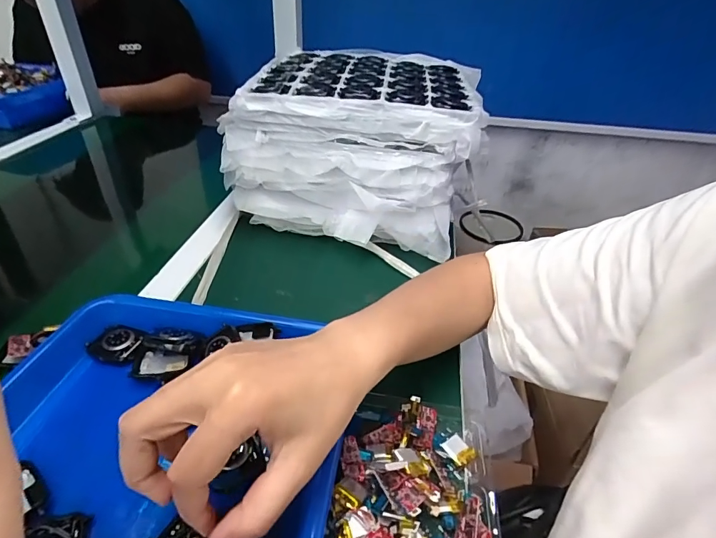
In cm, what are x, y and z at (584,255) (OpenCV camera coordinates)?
(15.4, -0.9, 28.5)

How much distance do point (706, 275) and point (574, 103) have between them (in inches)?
42.31

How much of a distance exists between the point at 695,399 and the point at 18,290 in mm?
2164

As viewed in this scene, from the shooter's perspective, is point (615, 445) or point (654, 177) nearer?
point (615, 445)

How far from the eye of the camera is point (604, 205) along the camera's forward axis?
133.2 cm

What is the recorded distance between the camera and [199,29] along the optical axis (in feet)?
3.653

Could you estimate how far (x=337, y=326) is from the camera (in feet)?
0.896

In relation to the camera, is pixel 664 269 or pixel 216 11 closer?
pixel 664 269

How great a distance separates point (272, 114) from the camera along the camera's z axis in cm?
47.5

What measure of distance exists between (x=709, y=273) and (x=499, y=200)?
45.35 inches

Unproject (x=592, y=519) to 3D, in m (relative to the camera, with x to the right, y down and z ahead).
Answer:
(0.140, 0.149, 0.251)

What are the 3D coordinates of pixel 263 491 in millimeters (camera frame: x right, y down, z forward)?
(-46, 109, 205)

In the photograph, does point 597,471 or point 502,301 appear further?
point 502,301

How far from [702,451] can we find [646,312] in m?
0.075

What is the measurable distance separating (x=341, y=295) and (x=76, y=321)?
0.812 ft

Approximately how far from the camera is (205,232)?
53.9 centimetres

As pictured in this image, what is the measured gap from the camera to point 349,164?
48.2 centimetres

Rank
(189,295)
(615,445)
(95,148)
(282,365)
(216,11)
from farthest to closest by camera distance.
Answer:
1. (216,11)
2. (95,148)
3. (189,295)
4. (615,445)
5. (282,365)

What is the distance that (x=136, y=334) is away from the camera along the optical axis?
1.188ft

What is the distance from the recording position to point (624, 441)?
246 mm

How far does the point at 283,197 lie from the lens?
51.5cm

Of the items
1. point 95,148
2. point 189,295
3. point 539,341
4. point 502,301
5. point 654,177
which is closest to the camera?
point 539,341

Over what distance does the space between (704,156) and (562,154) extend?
431 millimetres
